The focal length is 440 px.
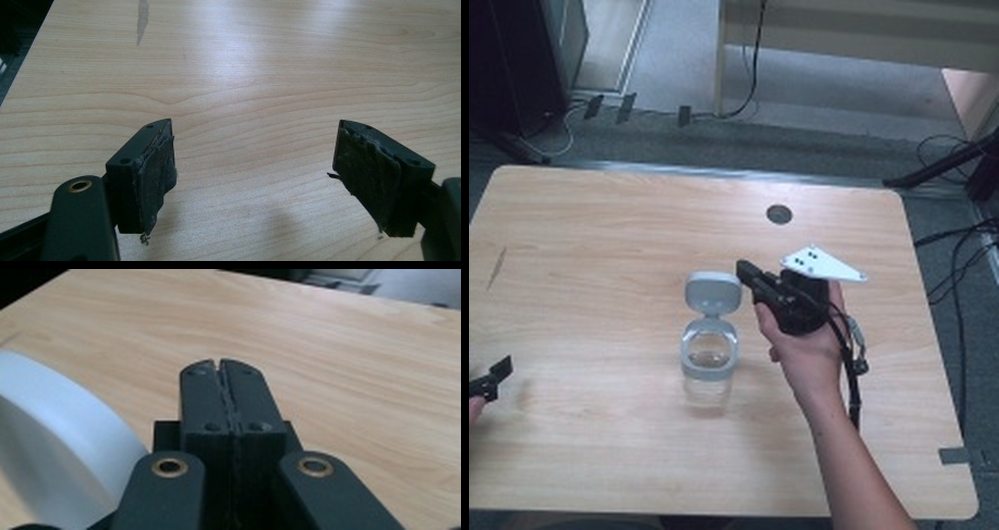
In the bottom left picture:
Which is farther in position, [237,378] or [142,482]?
[237,378]

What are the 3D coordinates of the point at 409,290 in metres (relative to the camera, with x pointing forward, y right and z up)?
(1.547, 0.602, 0.374)

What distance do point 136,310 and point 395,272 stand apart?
1.422 meters

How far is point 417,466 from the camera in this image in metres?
0.281

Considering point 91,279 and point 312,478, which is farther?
point 91,279

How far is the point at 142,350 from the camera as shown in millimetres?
407

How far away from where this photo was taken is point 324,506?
0.064 metres

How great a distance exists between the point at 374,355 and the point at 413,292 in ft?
4.322

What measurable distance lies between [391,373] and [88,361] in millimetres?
264

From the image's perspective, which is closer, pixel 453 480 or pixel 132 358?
pixel 453 480

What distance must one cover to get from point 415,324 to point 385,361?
5.8 cm

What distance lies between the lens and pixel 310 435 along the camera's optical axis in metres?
0.308

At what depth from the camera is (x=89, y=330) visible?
0.446 m

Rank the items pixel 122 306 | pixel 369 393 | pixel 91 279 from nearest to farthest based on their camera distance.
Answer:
pixel 369 393, pixel 122 306, pixel 91 279

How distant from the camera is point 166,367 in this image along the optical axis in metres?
0.385

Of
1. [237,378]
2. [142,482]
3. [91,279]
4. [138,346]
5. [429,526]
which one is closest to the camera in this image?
[142,482]

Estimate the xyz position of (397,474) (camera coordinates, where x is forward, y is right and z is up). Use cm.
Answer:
(27.9, 9.9, -4.4)

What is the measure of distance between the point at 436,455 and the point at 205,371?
22.6 centimetres

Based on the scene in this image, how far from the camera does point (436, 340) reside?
0.368 m

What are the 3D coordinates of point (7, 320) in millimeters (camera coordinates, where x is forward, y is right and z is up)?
(489, -264, 93)

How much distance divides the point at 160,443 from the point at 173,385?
0.912ft

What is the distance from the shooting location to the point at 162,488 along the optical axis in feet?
0.215

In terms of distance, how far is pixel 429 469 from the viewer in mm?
278
